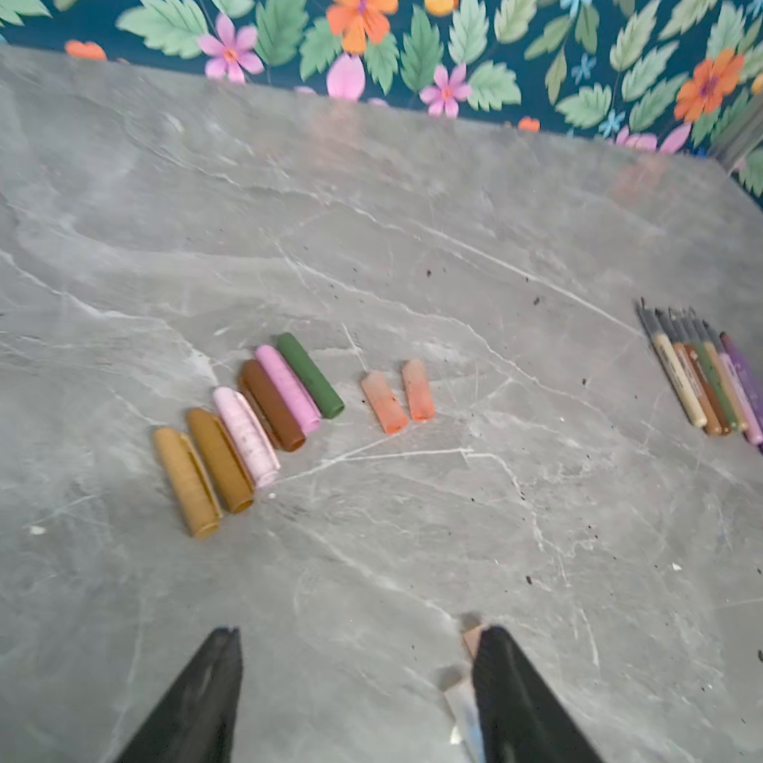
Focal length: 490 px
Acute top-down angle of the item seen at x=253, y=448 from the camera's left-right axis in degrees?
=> 56 deg
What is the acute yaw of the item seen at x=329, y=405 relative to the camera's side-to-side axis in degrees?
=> 51 deg
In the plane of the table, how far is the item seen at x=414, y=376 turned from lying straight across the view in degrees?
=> 78 deg
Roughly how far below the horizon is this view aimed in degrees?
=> 51 deg
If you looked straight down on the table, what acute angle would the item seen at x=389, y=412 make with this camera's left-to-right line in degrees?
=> 62 deg
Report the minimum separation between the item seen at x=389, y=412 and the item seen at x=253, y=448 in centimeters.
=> 7.0 centimetres
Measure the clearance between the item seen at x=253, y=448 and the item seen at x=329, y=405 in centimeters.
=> 3.5 centimetres
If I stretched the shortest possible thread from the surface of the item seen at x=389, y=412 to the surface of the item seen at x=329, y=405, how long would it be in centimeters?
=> 2.6 centimetres
